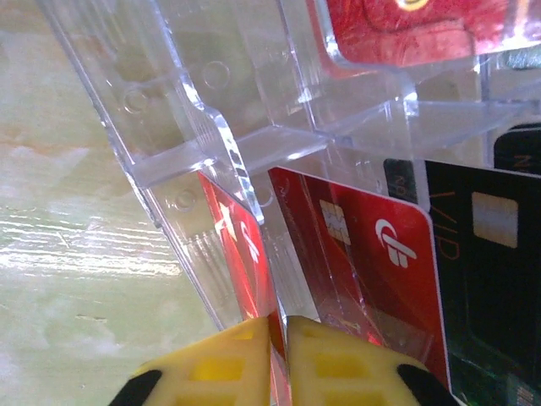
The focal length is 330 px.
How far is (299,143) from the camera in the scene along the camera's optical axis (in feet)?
0.367

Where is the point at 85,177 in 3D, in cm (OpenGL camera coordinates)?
(-6.2, 0.9, -10.8)

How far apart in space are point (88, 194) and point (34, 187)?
0.052ft

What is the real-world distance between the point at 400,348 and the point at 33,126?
0.401 ft

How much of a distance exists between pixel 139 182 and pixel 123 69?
0.035 metres

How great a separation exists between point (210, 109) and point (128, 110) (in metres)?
0.026

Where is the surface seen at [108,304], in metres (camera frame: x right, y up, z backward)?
(-0.064, -0.039, -0.127)

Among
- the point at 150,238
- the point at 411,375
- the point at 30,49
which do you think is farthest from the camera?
the point at 150,238

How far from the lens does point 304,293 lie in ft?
0.465

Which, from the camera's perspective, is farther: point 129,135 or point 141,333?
point 141,333

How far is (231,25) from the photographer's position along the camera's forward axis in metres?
0.103

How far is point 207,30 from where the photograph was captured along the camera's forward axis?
4.03 inches

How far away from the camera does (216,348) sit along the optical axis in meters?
0.073

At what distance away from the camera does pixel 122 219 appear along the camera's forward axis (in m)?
0.116

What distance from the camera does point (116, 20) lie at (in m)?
0.095

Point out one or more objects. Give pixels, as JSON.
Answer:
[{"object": "black card", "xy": [482, 255]}, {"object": "clear plastic case", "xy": [212, 111]}]

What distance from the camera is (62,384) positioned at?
0.134 metres

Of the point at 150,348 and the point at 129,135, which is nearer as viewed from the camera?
the point at 129,135
